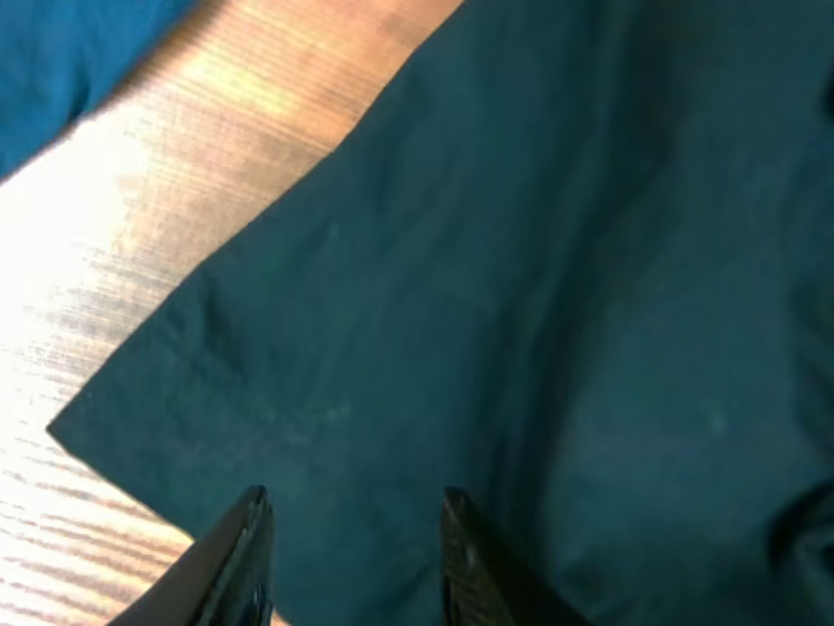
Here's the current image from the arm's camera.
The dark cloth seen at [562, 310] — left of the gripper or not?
no
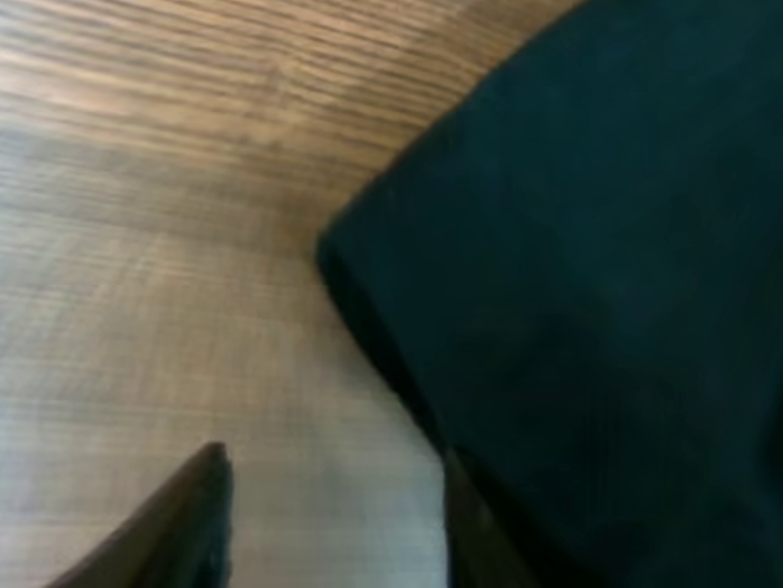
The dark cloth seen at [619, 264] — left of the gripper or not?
no
